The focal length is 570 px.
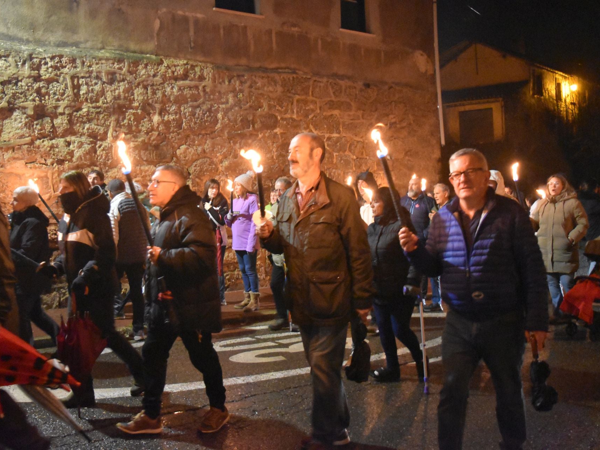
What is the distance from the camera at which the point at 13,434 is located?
119 inches

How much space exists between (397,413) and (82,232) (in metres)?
3.00

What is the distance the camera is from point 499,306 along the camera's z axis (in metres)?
3.27

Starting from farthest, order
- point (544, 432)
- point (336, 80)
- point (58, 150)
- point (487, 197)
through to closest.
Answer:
point (336, 80)
point (58, 150)
point (544, 432)
point (487, 197)

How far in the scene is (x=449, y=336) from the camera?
11.3 feet

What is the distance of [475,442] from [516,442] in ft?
2.50

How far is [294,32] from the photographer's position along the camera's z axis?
12158mm

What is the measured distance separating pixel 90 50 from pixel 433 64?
847 cm

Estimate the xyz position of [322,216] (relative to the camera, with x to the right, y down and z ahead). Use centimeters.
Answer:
(15, -6, 375)

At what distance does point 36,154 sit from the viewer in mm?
9368

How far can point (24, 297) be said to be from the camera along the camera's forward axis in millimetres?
5508

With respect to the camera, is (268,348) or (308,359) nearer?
(308,359)

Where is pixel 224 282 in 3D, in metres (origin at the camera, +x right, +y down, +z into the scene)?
(-1.31, 0.99, 9.85)

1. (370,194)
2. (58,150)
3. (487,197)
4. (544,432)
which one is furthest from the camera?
(58,150)

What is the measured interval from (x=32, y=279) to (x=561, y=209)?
6.64m

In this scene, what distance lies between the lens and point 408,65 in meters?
14.0

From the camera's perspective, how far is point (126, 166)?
3701mm

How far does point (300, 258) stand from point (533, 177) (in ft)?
100

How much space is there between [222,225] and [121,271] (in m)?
2.12

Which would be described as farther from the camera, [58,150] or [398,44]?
[398,44]

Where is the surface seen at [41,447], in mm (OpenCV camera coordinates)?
(-1408, 1211, 3086)

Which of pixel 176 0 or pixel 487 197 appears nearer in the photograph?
pixel 487 197

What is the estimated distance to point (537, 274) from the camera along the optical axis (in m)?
3.26
